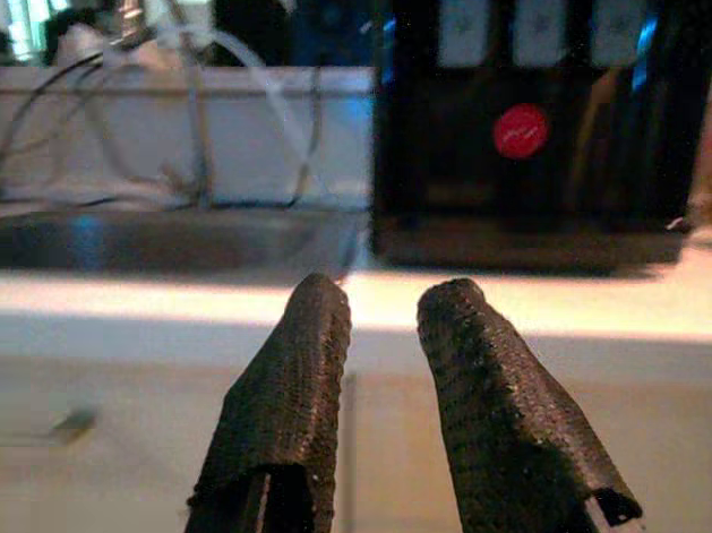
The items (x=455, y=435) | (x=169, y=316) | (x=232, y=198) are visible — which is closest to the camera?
(x=455, y=435)

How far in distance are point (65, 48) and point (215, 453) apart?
0.966 meters

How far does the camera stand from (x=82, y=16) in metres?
0.804

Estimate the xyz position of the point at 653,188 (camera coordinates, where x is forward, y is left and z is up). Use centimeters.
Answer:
(43.2, -28.5, 7.5)

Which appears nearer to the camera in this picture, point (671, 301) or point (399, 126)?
point (671, 301)

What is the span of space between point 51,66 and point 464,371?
98.0 centimetres

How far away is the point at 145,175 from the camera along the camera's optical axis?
0.814 metres

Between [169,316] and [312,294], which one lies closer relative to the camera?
[312,294]

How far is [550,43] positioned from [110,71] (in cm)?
69.2

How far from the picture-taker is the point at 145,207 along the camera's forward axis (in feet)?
2.677

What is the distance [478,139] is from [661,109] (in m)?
0.168

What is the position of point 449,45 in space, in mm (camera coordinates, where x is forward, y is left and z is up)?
(410, -85, 200)

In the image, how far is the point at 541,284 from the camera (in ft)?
1.245

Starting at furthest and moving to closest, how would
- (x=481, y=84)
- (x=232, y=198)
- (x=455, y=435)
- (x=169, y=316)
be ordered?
(x=232, y=198) > (x=481, y=84) > (x=169, y=316) > (x=455, y=435)

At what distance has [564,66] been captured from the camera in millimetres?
414

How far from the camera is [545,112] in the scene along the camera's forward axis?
426mm

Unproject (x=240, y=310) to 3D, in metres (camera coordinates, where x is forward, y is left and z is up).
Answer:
(0.306, 0.077, -0.030)

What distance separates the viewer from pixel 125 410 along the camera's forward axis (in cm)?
32.4

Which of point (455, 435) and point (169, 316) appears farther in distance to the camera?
point (169, 316)

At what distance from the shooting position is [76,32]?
2.536 feet

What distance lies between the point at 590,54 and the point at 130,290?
0.443 metres

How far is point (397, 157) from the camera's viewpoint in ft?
1.428

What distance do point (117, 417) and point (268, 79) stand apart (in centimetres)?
59.3
